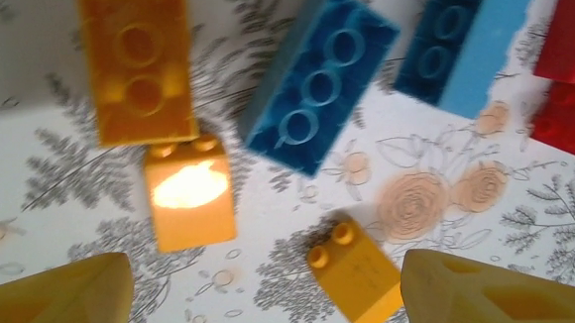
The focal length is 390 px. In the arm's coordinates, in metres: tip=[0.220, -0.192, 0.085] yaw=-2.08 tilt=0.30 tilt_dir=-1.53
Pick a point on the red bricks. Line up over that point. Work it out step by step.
Red bricks: pixel (557, 77)
Spot straight below the gripper: (228, 174)
Gap right in the image: about 0.151 m
Gap up in the image: about 0.028 m
Image right, in the arm's axes = (cos(yaw), sin(yaw)) = (cos(-2.08), sin(-2.08)) = (-0.487, -0.873)
Image up, in the arm's axes = (-sin(yaw), cos(yaw)) = (0.873, -0.487)
Move = gap right * image right + gap up * image up = 0.151 * (-0.487, -0.873) + 0.028 * (0.873, -0.487) = (-0.049, -0.145) m
New position = tip + move = (0.220, -0.192) + (-0.049, -0.145) = (0.171, -0.337) m
Distance to move = sqrt((-0.049)^2 + (-0.145)^2) = 0.153 m
Lined up before moving (within 0.02 m)? 0.153 >= 0.02, so no
